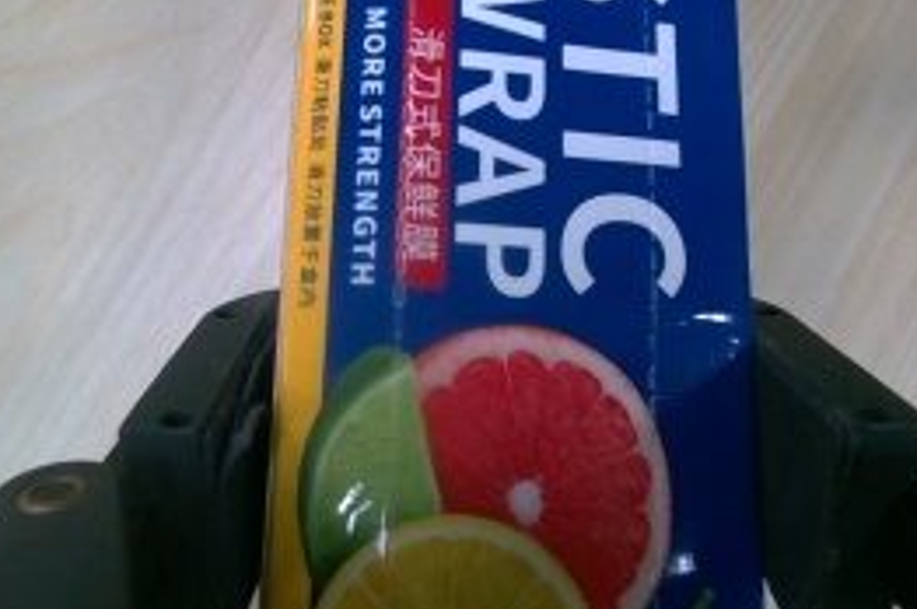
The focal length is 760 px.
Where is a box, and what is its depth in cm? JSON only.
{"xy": [516, 568], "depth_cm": 7.1}
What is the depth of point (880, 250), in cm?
14.7
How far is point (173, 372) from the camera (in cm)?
7.8
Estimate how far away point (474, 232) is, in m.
0.076
